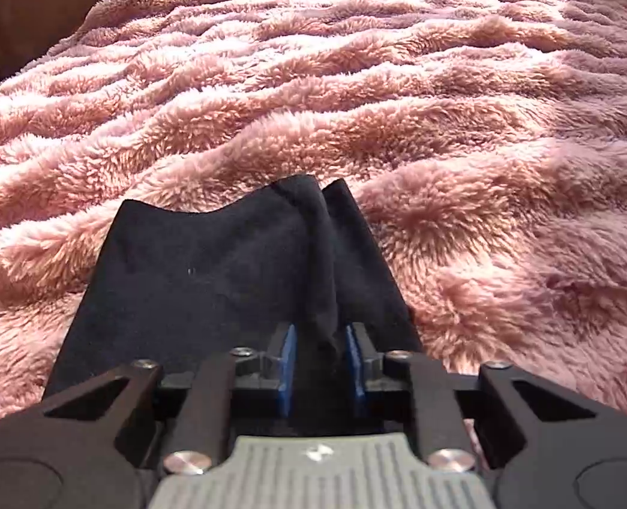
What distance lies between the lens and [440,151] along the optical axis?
26.3cm

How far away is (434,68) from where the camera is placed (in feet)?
1.086

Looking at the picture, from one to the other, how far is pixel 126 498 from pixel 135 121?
0.998ft

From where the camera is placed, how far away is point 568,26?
0.457m

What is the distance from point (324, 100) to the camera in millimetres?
301

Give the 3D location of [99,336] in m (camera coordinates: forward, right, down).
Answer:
(0.156, -0.081, 0.032)

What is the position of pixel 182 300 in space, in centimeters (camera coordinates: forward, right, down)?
(16.7, -5.0, 1.8)

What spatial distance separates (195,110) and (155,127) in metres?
0.030

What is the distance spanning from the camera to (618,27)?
1.749ft

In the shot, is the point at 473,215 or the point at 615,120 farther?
the point at 615,120

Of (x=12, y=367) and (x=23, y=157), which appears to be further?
(x=23, y=157)

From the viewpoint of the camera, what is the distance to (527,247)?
19.0cm

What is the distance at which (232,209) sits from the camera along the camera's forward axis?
221mm

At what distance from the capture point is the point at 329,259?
0.587 feet

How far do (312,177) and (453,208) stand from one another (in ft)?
0.244

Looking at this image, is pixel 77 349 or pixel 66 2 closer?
pixel 77 349

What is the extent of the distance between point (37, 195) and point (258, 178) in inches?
5.56

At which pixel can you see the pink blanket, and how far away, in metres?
(446, 93), 0.306 metres
